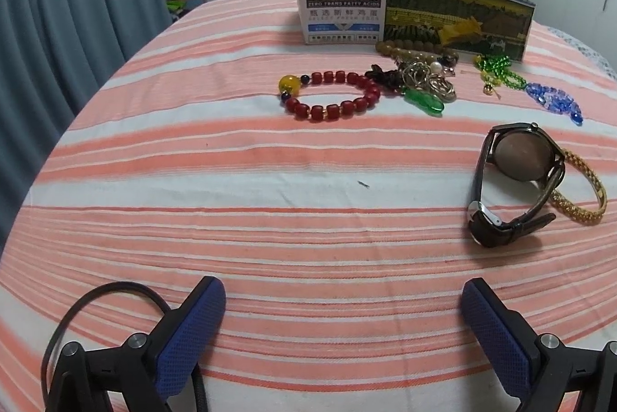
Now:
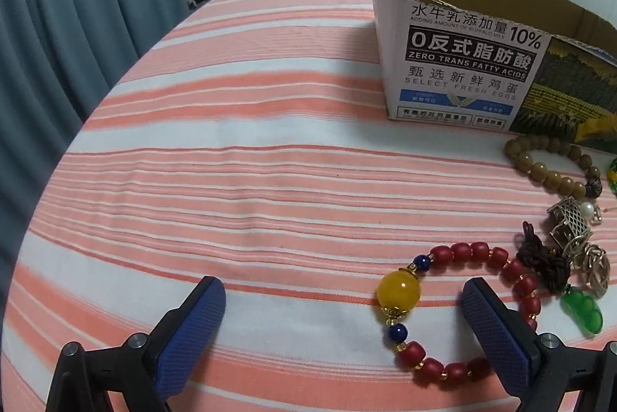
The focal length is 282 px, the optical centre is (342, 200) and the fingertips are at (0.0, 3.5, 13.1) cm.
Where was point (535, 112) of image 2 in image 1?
[397, 26]
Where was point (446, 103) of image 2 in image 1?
[335, 28]
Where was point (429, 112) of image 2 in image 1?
[327, 36]
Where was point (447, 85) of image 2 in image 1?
[333, 18]
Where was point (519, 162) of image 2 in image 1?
[383, 50]
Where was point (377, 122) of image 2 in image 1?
[298, 45]
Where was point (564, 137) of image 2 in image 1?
[428, 41]
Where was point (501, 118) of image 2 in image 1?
[374, 34]
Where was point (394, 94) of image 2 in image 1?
[305, 28]
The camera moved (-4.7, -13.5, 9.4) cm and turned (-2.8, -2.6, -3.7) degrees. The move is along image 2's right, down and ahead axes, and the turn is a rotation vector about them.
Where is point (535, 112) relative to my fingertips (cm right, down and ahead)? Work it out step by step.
In image 1: (397, 26)
Lens distortion: too large to triangulate
Estimated depth ≈ 14.8 cm
Right of the camera ≈ 12.9 cm
Down from the camera ≈ -5.9 cm
Offset = (right, down, depth) - fingertips = (12.9, -5.9, 14.8) - (0.0, 3.5, 13.1) = (12.9, -9.4, 1.7) cm
Between the fingers? no
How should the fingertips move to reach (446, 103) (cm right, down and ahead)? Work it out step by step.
In image 1: (335, 28)
Lens distortion: too large to triangulate
Estimated depth ≈ 15.6 cm
Right of the camera ≈ 6.3 cm
Down from the camera ≈ -5.9 cm
Offset = (right, down, depth) - fingertips = (6.3, -5.9, 15.6) - (0.0, 3.5, 13.1) = (6.3, -9.4, 2.5) cm
Between the fingers? no
